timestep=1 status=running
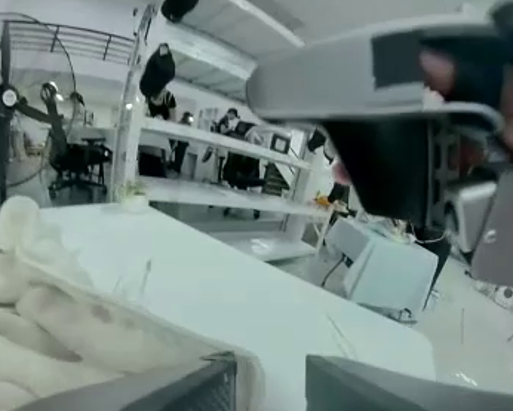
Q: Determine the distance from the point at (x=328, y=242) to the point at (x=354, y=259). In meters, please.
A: approximately 0.53 m
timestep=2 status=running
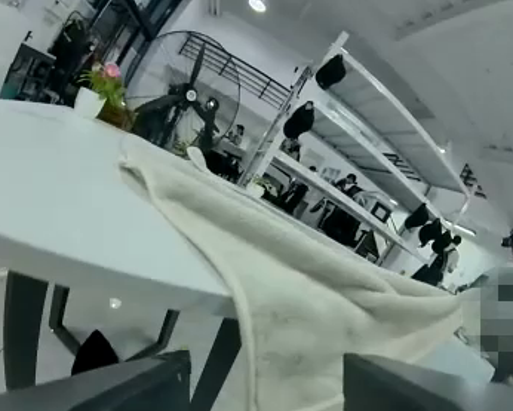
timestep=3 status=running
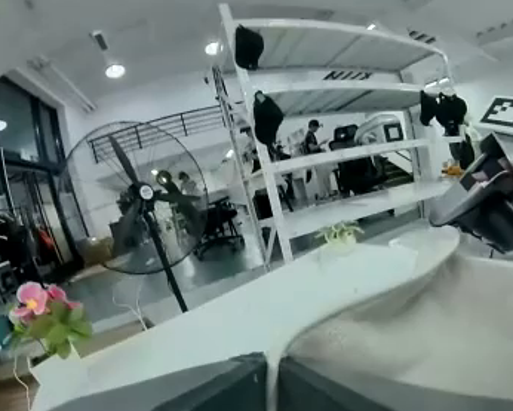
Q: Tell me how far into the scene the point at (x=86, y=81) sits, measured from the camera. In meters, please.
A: approximately 5.10 m
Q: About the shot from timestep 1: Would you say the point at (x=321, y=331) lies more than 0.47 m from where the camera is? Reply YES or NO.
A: NO
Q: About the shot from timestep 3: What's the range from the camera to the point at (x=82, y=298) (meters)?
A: approximately 2.21 m
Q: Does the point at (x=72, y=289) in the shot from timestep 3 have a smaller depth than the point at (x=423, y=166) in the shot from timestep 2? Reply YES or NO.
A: NO
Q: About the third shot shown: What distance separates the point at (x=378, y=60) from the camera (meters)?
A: approximately 1.79 m
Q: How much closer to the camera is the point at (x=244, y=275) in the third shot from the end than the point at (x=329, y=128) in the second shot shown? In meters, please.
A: 1.38 m
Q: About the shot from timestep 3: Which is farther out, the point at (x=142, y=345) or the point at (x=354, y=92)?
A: the point at (x=354, y=92)
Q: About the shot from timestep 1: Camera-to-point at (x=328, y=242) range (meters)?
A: approximately 1.93 m
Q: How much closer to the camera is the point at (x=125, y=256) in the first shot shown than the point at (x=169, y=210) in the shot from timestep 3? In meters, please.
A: 0.89 m
